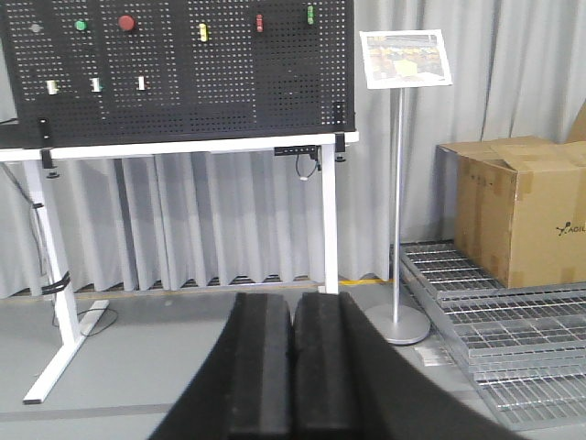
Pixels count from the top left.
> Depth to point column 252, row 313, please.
Approx. 101mm.
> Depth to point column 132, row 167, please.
Approx. 2066mm.
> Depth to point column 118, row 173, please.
Approx. 2071mm.
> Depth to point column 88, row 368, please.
Approx. 1703mm.
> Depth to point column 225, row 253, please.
Approx. 2196mm.
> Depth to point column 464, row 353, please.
Approx. 1539mm.
